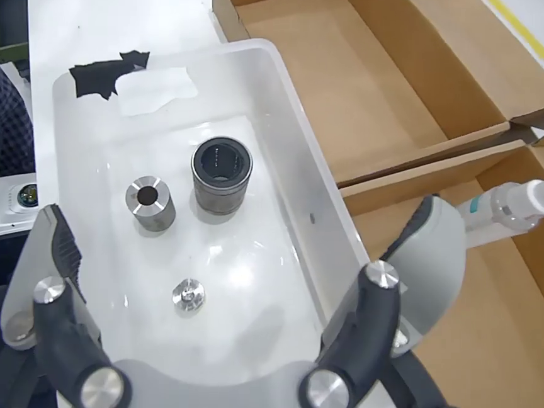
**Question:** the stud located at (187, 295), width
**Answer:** About 2.6 cm.

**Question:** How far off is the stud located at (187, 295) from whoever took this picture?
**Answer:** About 24.6 cm.

